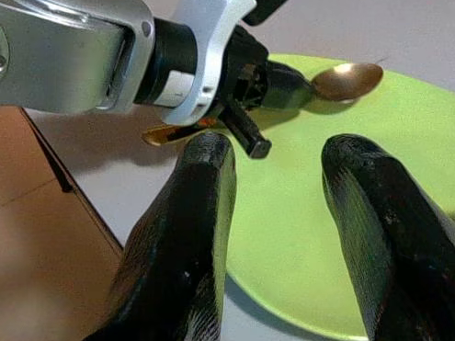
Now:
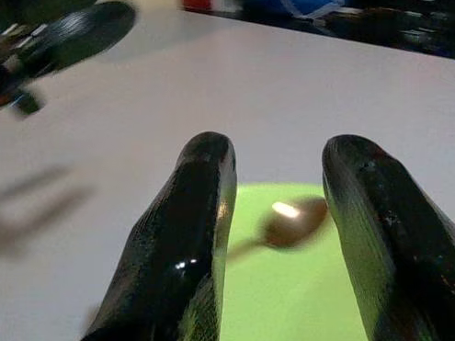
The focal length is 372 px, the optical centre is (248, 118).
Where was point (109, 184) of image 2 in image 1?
hidden
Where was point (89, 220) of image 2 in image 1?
hidden
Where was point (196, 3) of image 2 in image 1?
out of view
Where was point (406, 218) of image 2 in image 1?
on the gripper
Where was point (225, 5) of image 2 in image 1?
out of view
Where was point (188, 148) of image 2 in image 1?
on the gripper
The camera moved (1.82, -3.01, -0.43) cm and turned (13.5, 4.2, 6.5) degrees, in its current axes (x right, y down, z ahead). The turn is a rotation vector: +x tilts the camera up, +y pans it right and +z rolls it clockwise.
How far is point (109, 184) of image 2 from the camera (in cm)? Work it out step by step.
Match in image 1: hidden, so can't triangulate
Depth by eye ~ 34.9 cm
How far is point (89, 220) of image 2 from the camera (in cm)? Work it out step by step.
Match in image 1: hidden, so can't triangulate
Depth by eye ~ 31.0 cm
